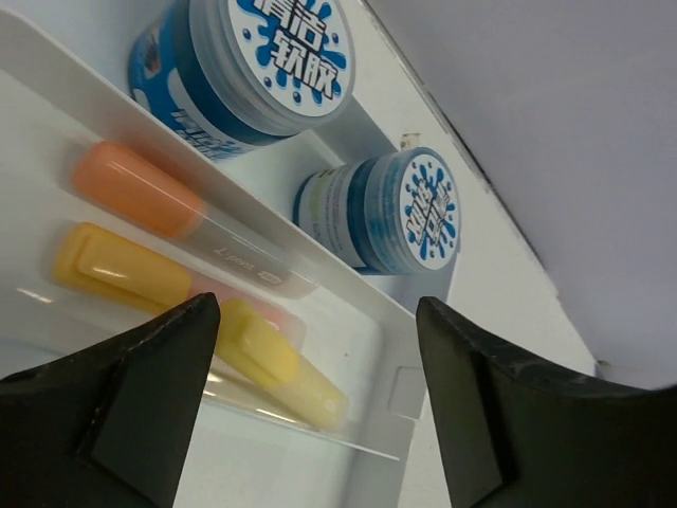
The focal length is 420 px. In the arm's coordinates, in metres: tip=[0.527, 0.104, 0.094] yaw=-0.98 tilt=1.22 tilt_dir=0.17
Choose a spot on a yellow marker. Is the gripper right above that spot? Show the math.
Yellow marker: pixel (250, 344)
Going straight down, the gripper lands at: (247, 306)
Offset right in the picture ≈ -0.001 m
Offset up in the picture ≈ -0.015 m
Picture right, in the arm's axes = (cos(yaw), sin(yaw)) = (cos(-0.98), sin(-0.98)) = (0.557, -0.830)
Picture up, in the arm's axes = (-sin(yaw), cos(yaw)) = (0.830, 0.557)
Move = offset right · picture right + offset up · picture up = -0.001 · (0.557, -0.830) + (-0.015) · (0.830, 0.557) = (-0.013, -0.008) m
Goal = tip + move = (0.527, 0.104) + (-0.013, -0.008) = (0.514, 0.096) m
Distance to move = √((-0.013)² + (-0.008)²) = 0.015 m
Lined up (within 0.02 m)? 0.015 < 0.02, so yes
